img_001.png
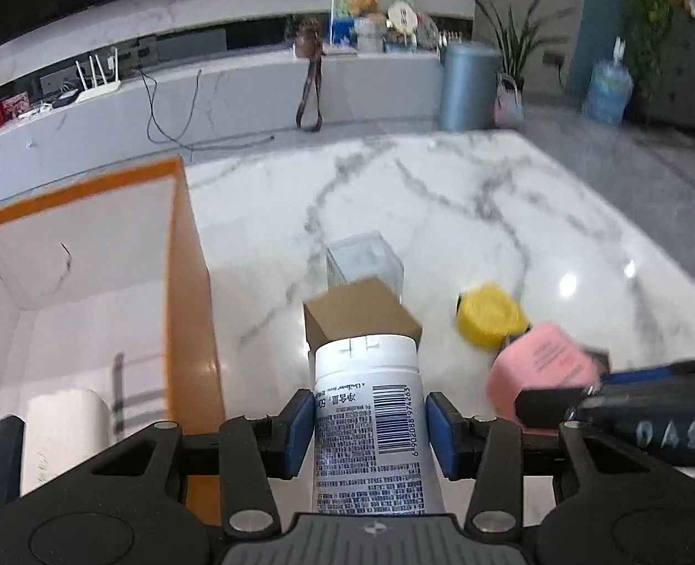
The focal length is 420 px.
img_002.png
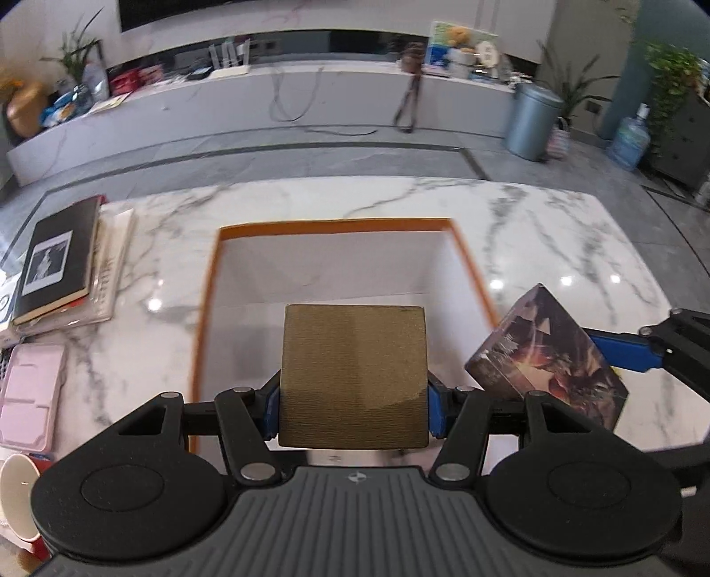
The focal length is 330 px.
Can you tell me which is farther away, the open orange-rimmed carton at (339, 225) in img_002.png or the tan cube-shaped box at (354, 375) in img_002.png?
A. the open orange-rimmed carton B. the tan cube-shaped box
A
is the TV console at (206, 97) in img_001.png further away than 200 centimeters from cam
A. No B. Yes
A
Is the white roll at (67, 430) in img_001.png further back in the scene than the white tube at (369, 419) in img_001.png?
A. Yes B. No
A
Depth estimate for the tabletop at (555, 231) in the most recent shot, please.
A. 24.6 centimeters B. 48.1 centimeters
B
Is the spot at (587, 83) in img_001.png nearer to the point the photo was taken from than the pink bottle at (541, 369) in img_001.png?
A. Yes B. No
B
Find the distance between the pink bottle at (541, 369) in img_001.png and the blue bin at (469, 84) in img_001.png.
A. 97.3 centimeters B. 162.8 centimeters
B
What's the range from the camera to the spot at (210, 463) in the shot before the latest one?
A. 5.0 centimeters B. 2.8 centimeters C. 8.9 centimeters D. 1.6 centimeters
C
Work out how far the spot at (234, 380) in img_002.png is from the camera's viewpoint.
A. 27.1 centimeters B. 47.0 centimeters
A
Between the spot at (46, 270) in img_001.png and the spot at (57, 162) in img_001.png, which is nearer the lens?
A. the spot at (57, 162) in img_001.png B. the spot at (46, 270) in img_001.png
B
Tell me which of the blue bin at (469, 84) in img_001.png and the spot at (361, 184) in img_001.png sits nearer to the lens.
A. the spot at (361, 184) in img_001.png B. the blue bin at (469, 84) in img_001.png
A
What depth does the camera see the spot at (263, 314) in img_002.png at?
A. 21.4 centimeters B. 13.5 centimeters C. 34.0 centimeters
C
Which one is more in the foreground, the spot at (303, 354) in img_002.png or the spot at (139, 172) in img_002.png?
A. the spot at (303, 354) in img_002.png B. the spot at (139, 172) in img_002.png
A
